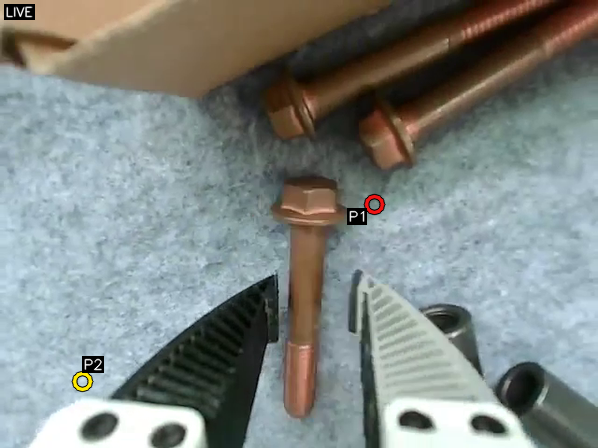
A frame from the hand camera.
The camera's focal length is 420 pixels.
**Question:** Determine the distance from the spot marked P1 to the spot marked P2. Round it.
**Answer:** 4 inches

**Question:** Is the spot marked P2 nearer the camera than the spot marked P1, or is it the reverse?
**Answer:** The spot marked P1

